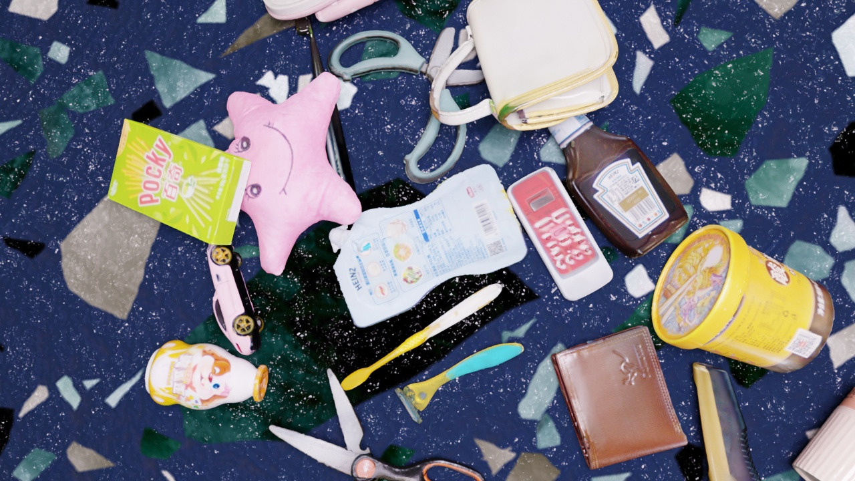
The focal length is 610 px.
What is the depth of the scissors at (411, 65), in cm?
64.3
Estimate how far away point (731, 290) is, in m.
0.515
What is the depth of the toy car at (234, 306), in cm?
60.9
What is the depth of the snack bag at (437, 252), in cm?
61.9
